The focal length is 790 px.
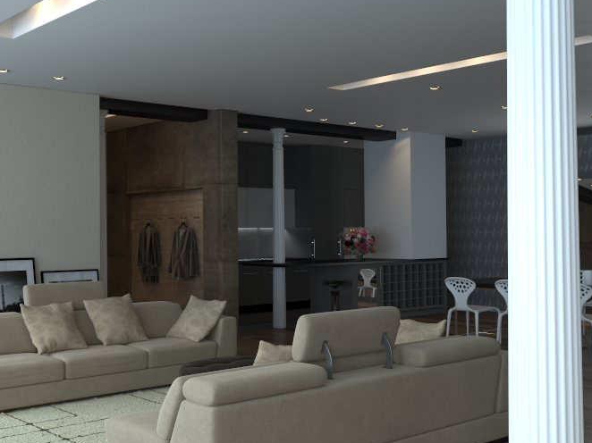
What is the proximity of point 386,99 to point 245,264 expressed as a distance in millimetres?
3423

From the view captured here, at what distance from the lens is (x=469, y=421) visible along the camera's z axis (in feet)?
16.5

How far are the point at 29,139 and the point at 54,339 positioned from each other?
2754 millimetres

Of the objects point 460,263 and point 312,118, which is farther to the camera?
point 460,263

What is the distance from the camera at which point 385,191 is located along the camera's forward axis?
1327cm

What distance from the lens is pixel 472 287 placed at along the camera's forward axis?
965cm

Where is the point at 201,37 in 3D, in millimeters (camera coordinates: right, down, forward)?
(-775, -1509, 6472)

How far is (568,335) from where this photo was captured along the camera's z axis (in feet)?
6.52

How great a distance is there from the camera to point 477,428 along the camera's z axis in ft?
16.6

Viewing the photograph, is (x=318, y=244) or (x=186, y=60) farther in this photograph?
(x=318, y=244)

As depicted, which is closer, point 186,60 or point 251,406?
point 251,406

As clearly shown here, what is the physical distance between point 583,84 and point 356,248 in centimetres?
456

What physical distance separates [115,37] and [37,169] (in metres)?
2.66

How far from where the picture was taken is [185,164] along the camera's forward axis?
10.8 m

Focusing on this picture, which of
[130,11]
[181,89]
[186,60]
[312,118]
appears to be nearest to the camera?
[130,11]

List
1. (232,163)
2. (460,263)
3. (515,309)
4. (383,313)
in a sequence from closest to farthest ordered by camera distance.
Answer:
(515,309) → (383,313) → (232,163) → (460,263)

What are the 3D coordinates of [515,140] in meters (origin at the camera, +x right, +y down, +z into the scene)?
(0.55, -0.20, 2.04)

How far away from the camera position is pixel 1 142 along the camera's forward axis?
8.19m

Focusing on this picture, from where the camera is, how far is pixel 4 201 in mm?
8202

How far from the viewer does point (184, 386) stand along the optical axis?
3810mm

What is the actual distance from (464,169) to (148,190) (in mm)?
5902

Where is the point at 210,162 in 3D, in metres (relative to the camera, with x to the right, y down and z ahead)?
(-1.13, -0.78, 10.39)

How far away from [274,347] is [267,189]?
10.1 metres
